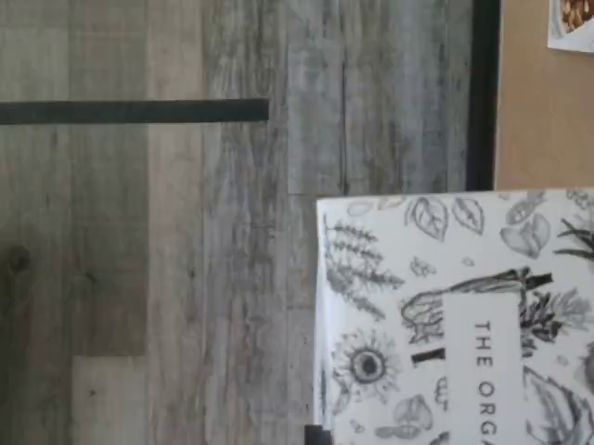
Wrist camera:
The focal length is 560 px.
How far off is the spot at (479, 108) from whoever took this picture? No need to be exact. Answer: 47 cm
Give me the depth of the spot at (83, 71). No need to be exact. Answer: 47 cm
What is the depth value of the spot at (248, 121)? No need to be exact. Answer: 47 cm
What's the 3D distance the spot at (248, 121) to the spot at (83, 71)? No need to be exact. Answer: 14 cm
